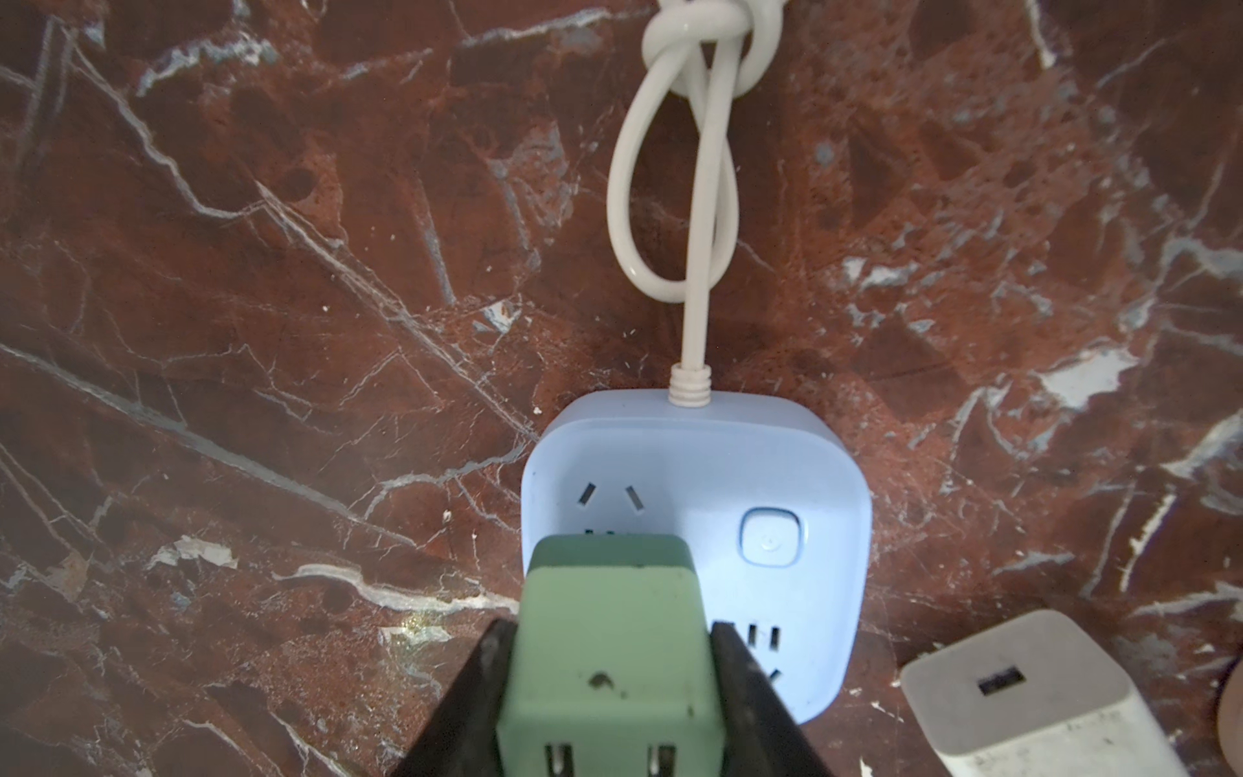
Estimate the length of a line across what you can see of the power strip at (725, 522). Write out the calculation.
Real size ≈ 9.7 cm
Edges: (550, 425), (861, 598)
Size in the image = √((861 - 550)² + (598 - 425)²) = 356 px
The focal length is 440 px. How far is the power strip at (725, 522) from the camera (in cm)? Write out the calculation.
Depth = focal length · real size / size in the image = 440 · 9.7 / 356 = 12.0 cm
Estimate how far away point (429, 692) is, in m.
0.203
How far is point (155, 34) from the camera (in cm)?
14.0
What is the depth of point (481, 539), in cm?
17.4
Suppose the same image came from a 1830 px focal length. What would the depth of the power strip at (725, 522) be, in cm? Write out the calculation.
Depth = focal length · real size / size in the image = 1830 · 9.7 / 356 = 49.9 cm
